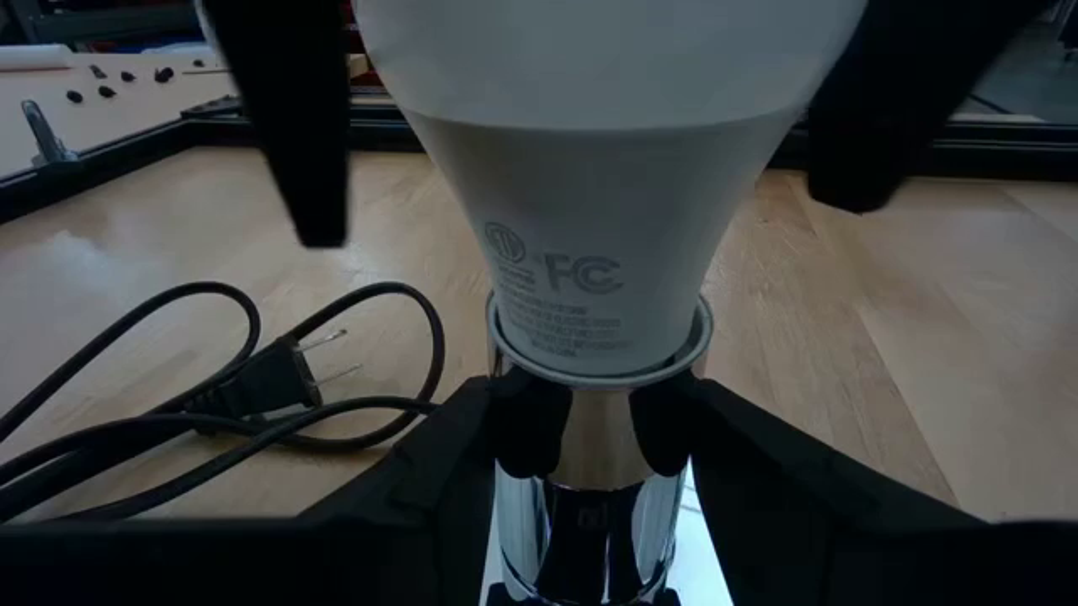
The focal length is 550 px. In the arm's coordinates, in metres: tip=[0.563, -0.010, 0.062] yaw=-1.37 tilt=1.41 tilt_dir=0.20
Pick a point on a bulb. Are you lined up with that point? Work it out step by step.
Bulb: at (600, 110)
Spot straight below the gripper: (581, 576)
Gap right in the picture ≈ -0.005 m, ignoring height (the point only appears right of the landing spot because of the viewpoint)
Gap up in the picture ≈ -0.032 m, ignoring height (the point only appears above the landing spot because of the viewpoint)
Picture right, in the arm's axes = (cos(yaw), sin(yaw)) = (cos(-1.37), sin(-1.37)) = (0.199, -0.980)
Picture up, in the arm's axes = (-sin(yaw), cos(yaw)) = (0.980, 0.199)
Move = gap right · picture right + gap up · picture up = -0.005 · (0.199, -0.980) + (-0.032) · (0.980, 0.199) = (-0.032, -0.001) m
Target = tip + move = (0.563, -0.010) + (-0.032, -0.001) = (0.531, -0.011) m
Distance to move = √((-0.032)² + (-0.001)²) = 0.032 m
Lined up (within 0.02 m)? 0.032 ≥ 0.02, so no
